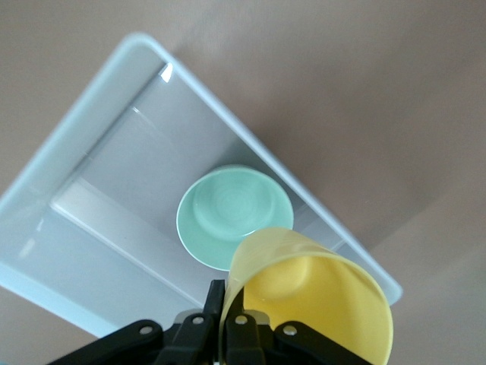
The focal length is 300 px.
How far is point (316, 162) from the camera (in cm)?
33.3
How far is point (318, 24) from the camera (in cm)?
27.7
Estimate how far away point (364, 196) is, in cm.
35.4
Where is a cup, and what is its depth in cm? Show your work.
Location: (233, 201)
Opposite edges: (184, 244), (276, 182)
Size in the image = √((276 - 184)² + (244 - 182)²) = 111 px
Physical size ≈ 12.0 cm
Distance = focal length × physical size / size in the image = 300 × 12.0 / 111 = 32.4 cm
